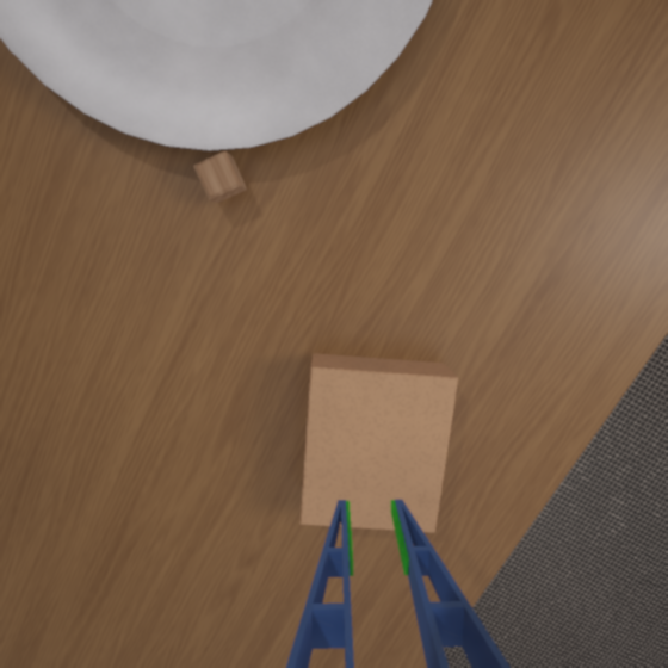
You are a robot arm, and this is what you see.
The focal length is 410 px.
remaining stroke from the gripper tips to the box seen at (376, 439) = 7.6 cm.
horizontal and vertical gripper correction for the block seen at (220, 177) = Left by 7.2 cm, up by 13.1 cm.
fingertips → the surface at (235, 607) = 20.4 cm.
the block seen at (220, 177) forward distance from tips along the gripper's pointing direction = 8.4 cm.
